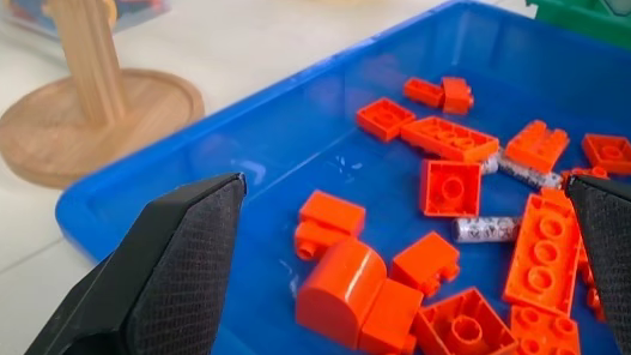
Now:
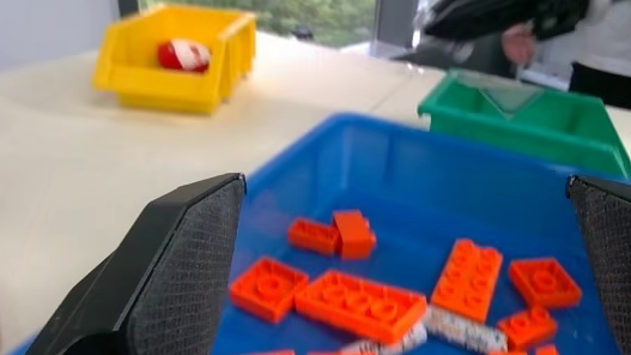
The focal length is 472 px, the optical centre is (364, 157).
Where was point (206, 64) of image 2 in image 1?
out of view
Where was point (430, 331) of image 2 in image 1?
[501, 165]
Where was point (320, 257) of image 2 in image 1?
[427, 107]
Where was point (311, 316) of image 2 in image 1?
[411, 141]
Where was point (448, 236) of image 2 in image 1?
[536, 111]
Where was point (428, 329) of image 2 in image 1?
[499, 163]
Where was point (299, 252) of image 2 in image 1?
[410, 101]
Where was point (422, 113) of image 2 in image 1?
[530, 2]
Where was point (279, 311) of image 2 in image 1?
[389, 132]
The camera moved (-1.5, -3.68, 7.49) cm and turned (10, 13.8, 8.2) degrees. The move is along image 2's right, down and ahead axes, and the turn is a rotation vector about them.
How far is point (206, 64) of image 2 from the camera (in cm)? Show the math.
Same point in image 1: out of view, so can't triangulate
Depth ≈ 55.9 cm
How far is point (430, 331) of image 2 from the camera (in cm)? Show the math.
Same point in image 1: (501, 165)
Lens distortion: small
Corrected for the turn = (501, 165) rotated by (-10, -13.8, -8.2) degrees = (390, 235)
Shift in y = 235 - 331 = -96 px
Pixels from centre = 235 - 157 = 78 px
Depth = (focal length × move down - pixels from centre × move ahead) / shift = (472 × (-3.68) - 78 × 7.49) / (-96) = (-1736.96 - 584.22) / (-96) = -2321.18 / (-96) = 24.2 cm
